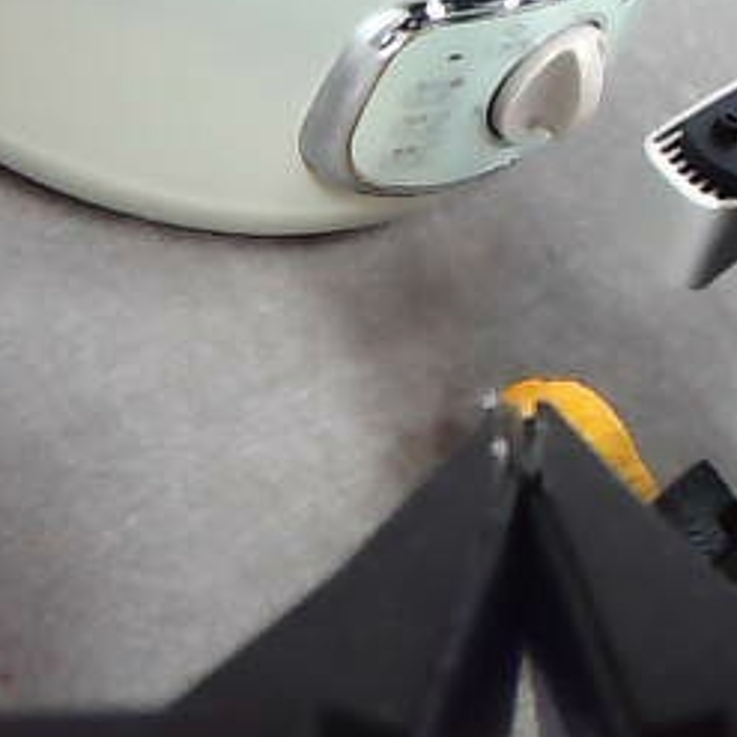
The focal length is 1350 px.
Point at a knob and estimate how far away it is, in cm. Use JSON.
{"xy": [547, 96], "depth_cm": 36.3}
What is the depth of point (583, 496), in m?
0.11
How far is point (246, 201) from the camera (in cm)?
36.1
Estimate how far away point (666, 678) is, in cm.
8.1
